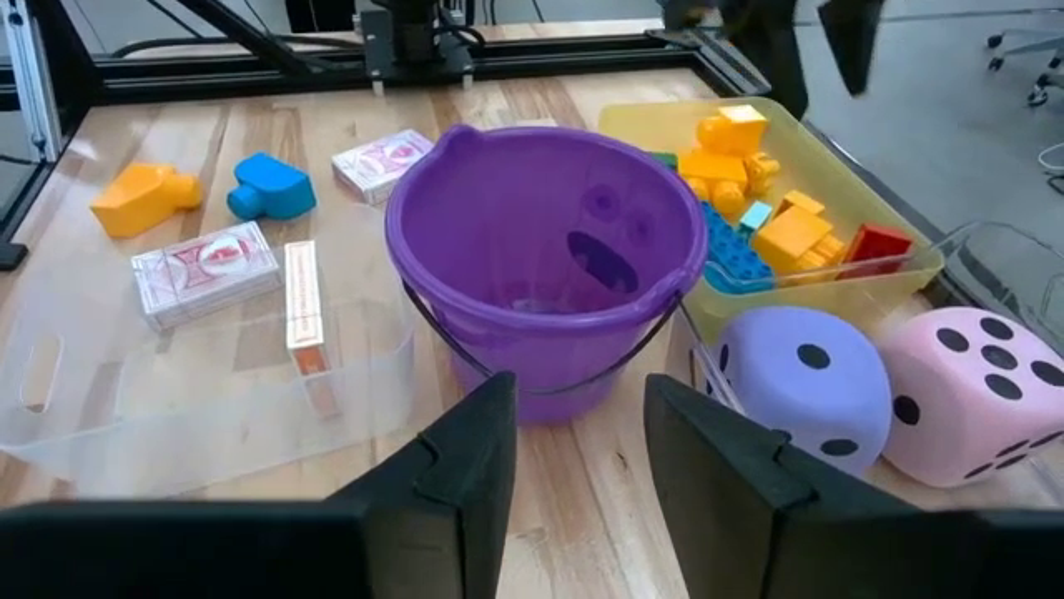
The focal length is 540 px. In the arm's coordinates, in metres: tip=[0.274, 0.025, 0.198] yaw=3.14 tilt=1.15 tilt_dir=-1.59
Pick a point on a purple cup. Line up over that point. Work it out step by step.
Purple cup: at (541, 250)
Spot straight below the gripper: below the image
Gap right in the image: about 0.003 m
Gap up in the image: about 0.234 m
Image right, in the arm's axes = (cos(yaw), sin(yaw)) = (cos(3.14), sin(3.14)) = (-1.000, 0.002)
Image up, in the arm's axes = (-sin(yaw), cos(yaw)) = (-0.002, -1.000)
Move = gap right * image right + gap up * image up = 0.003 * (-1.000, 0.002) + 0.234 * (-0.002, -1.000) = (-0.003, -0.234) m
New position = tip + move = (0.274, 0.025) + (-0.003, -0.234) = (0.271, -0.209) m
Length of the move = sqrt((-0.003)^2 + (-0.234)^2) = 0.234 m
Lined up already (within 0.02 m)? 0.234 >= 0.02, so no
